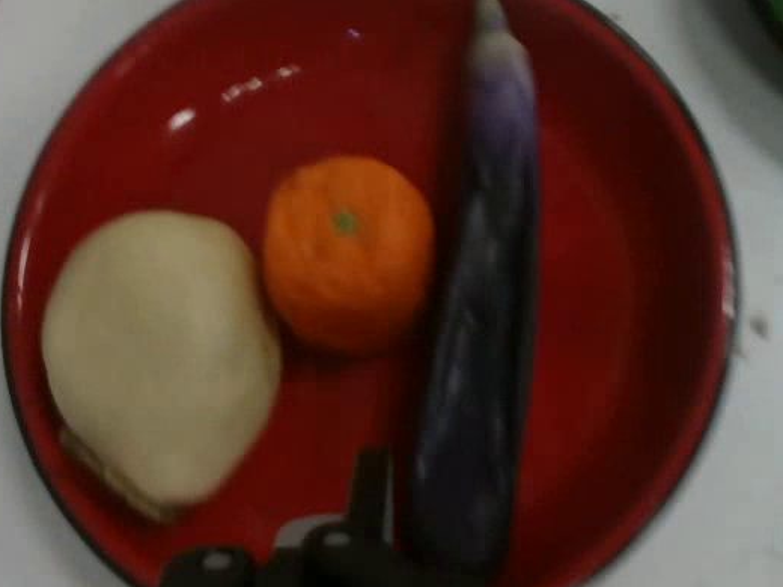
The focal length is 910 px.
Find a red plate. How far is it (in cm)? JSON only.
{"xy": [619, 176], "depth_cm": 33.4}
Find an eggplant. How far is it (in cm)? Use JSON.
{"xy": [482, 355], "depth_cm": 29.7}
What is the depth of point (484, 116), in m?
0.319
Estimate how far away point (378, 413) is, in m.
0.323
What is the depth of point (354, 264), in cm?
29.2
